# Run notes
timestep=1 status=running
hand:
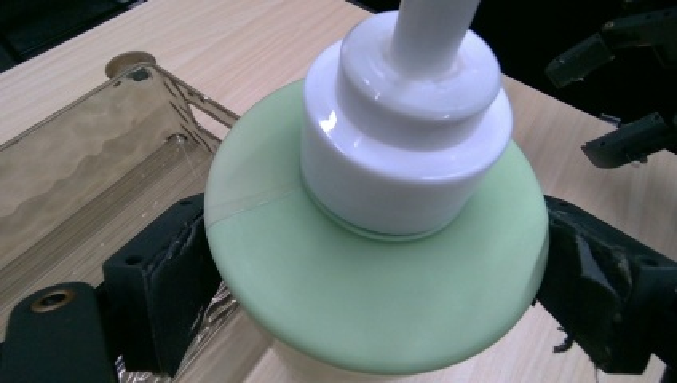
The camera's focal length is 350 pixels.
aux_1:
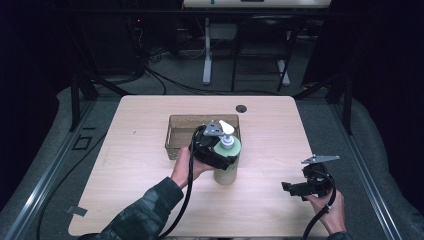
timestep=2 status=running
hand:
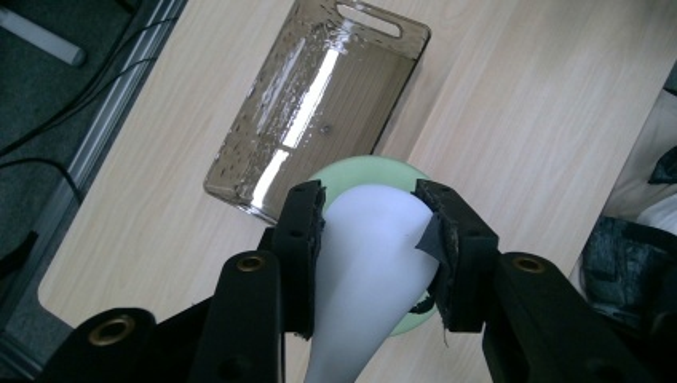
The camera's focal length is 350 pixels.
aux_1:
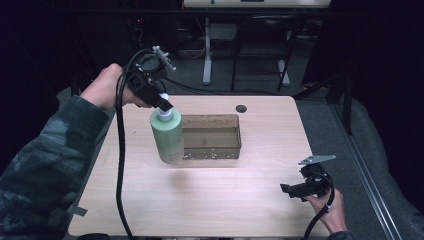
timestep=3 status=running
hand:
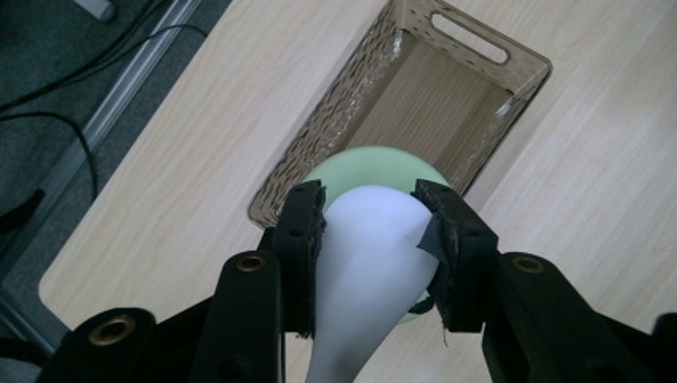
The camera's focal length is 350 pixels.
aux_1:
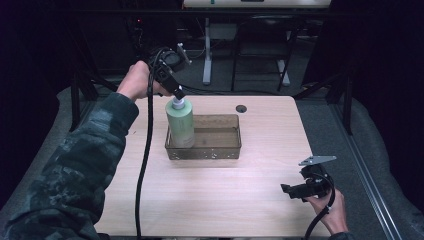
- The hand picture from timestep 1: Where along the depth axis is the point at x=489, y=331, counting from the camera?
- around 2.7 inches
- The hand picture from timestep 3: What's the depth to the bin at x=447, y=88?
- around 14.8 inches
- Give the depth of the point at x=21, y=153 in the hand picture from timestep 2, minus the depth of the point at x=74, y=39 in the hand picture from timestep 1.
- 32.2 inches
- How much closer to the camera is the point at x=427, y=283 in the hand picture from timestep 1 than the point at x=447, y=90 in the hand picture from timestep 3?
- 12.0 inches
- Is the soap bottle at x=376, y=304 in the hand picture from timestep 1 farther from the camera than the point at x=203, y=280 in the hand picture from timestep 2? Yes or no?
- no
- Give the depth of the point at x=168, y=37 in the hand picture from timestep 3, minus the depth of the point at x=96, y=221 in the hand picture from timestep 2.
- 23.6 inches
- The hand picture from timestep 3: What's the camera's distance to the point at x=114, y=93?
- around 43.1 inches
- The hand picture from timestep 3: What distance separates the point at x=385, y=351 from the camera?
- around 14.6 inches
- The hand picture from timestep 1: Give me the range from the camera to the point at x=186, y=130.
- around 11.7 inches
